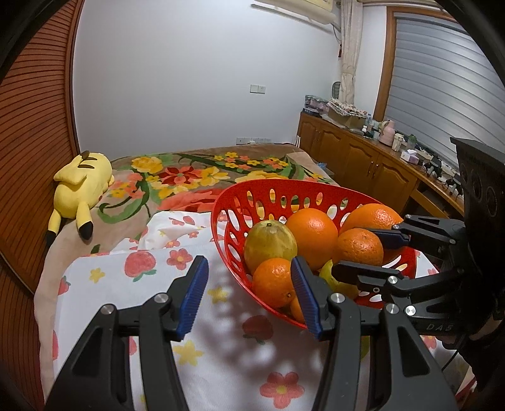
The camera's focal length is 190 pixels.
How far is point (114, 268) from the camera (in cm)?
21.2
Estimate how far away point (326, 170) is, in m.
1.789
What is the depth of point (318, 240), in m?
0.220
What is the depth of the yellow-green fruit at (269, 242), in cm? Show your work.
Physical size: about 5.4 cm
Endpoints: (243, 251), (293, 235)
Size in the image = sqrt((293 - 243)^2 + (251 - 235)^2) = 52 px
Distance from the camera = focal length * physical size / size in the image = 190 * 5.4 / 52 = 19.7 cm
